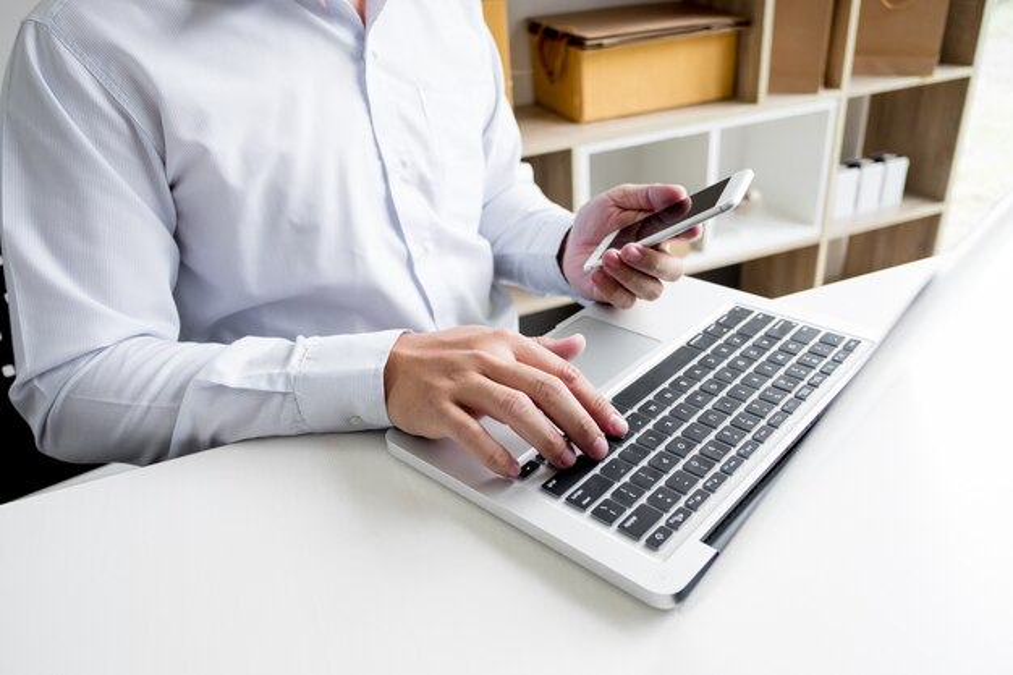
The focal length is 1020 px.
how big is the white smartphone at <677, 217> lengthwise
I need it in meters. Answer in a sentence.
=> The true length of the white smartphone at <677, 217>, not its pixel size, is 0.140 m.
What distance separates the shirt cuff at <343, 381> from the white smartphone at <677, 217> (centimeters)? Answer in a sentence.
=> A string stretched from the shirt cuff at <343, 381> to the white smartphone at <677, 217> would measure 28.8 cm.
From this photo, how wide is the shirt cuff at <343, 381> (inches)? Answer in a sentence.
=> The width across the shirt cuff at <343, 381> works out to 2.8 in.
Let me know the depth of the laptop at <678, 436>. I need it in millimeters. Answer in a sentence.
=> Measured from the camera, the laptop at <678, 436> is 635 mm away.
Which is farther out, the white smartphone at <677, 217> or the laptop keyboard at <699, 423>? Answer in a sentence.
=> Of the white smartphone at <677, 217> and the laptop keyboard at <699, 423>, the one farther from the camera is the white smartphone.
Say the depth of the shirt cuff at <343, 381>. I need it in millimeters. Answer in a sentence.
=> The z-distance from the camera to the shirt cuff at <343, 381> is 672 mm.
